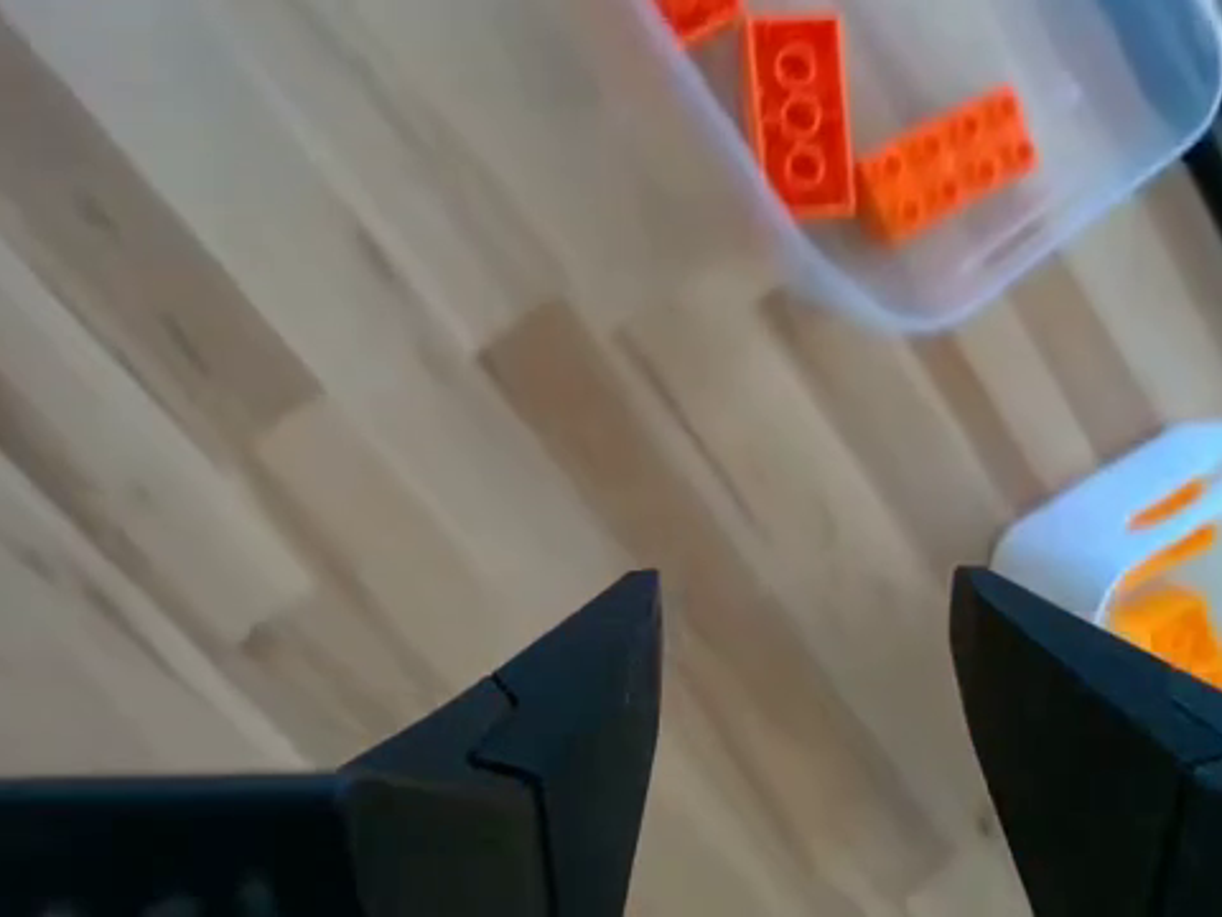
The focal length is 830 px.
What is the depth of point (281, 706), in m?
0.287
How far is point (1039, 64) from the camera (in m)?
0.322
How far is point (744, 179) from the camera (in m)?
0.304
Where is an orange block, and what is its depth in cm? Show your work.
Pixel: (793, 42)
Opposite edges: (750, 121), (846, 113)
Span in the image = sqrt((846 - 750)^2 + (121 - 113)^2) = 96 px
Actual span ≈ 3.4 cm
Depth = focal length * actual span / span in the image = 830 * 3.4 / 96 = 29.4 cm
